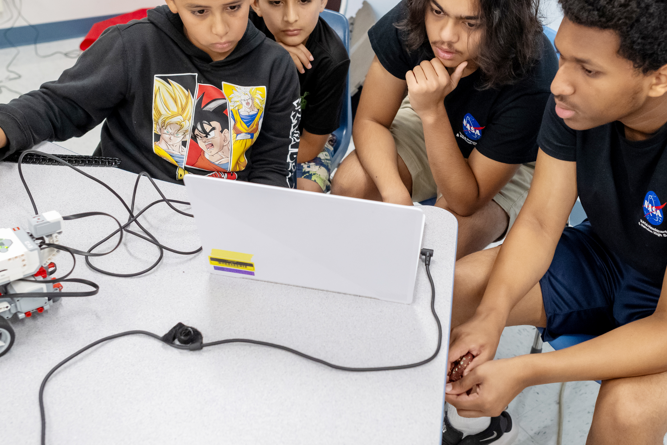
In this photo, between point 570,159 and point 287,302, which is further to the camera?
point 570,159

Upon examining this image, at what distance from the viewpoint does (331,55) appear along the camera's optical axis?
1641 millimetres

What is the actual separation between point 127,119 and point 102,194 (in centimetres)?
31

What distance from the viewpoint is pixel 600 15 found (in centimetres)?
96

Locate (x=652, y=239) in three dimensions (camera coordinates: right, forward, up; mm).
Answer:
(582, 1173, -32)

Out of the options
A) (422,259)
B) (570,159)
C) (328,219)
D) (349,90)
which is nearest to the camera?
(328,219)

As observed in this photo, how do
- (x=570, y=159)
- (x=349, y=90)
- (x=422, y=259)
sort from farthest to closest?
(x=349, y=90), (x=570, y=159), (x=422, y=259)

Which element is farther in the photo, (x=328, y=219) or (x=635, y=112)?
(x=635, y=112)

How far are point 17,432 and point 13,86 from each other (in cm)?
275

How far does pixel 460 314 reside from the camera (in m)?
1.38

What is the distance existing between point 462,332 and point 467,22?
2.14ft

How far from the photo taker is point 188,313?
3.04 feet

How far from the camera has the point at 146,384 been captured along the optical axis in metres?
0.82

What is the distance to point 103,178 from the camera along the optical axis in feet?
3.89

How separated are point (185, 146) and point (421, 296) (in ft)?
2.15

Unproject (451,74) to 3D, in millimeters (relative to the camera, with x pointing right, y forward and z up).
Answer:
(269, 1484, 339)

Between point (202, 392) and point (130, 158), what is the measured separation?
76 cm

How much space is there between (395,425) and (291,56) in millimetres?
1039

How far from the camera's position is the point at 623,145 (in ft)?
3.77

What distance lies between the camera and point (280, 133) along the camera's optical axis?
1429 mm

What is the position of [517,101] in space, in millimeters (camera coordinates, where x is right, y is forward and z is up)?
(411, 1444, 270)

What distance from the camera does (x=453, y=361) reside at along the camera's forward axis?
3.67 feet

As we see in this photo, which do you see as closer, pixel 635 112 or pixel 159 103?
pixel 635 112
